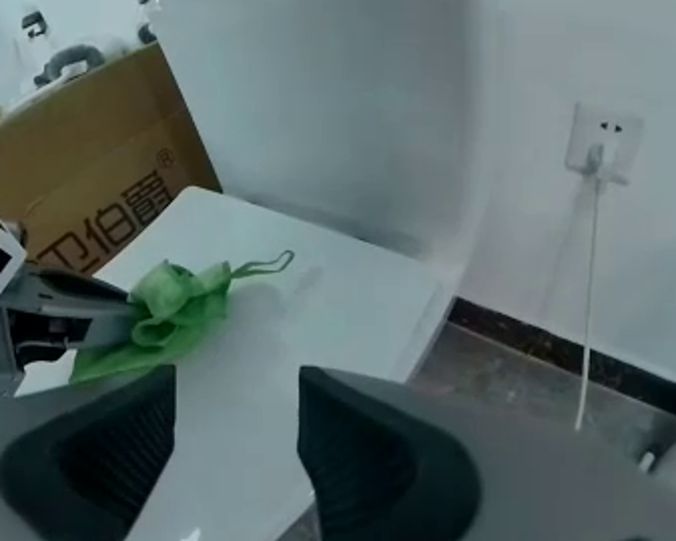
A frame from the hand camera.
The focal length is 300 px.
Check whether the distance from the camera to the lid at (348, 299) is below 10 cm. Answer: Nope.
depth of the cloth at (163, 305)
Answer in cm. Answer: About 19.8 cm.
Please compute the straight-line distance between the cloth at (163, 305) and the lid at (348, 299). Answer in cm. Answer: About 14.2 cm.
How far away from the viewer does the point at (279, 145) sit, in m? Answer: About 0.298 m.
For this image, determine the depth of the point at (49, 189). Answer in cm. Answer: About 28.8 cm.
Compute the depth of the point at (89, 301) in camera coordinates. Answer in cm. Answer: About 17.1 cm.
